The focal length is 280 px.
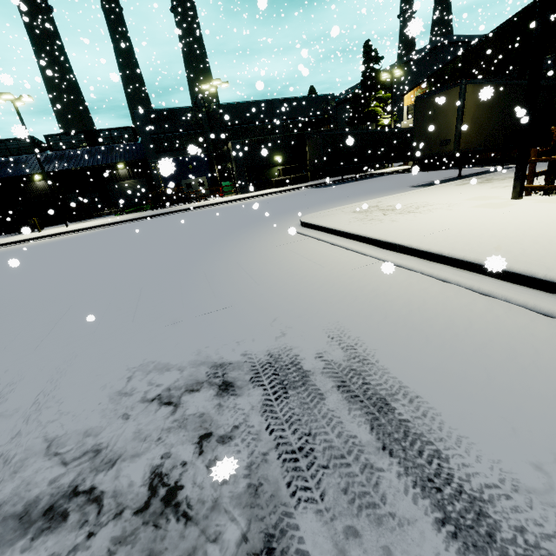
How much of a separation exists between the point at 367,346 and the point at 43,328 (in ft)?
18.0

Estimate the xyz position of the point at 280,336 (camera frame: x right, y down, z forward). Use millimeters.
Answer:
(27, 742, 3518)

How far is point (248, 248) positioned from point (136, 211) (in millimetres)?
27594

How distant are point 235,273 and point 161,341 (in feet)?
8.49

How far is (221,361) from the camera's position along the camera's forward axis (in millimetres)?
3230

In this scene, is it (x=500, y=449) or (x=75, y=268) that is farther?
(x=75, y=268)

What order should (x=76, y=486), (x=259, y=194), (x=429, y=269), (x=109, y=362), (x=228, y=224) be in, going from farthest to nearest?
(x=259, y=194), (x=228, y=224), (x=429, y=269), (x=109, y=362), (x=76, y=486)

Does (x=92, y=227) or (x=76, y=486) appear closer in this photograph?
(x=76, y=486)

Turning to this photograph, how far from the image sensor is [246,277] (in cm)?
577

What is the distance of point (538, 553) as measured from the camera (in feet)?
4.50

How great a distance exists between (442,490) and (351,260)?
444 centimetres

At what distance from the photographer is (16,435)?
266 centimetres

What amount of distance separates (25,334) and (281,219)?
9.18 m

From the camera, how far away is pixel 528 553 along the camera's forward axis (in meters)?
1.38

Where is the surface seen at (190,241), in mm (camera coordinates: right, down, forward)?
(-3332, -1409, 10609)

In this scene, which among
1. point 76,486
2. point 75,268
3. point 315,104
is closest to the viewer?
point 76,486

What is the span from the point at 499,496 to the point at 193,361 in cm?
286

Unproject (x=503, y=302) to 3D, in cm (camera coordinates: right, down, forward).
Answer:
(278, 31, 343)

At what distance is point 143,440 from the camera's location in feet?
7.77

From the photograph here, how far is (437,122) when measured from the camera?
1291cm

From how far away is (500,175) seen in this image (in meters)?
11.9

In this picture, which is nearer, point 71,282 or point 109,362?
point 109,362

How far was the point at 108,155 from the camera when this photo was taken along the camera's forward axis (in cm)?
3366
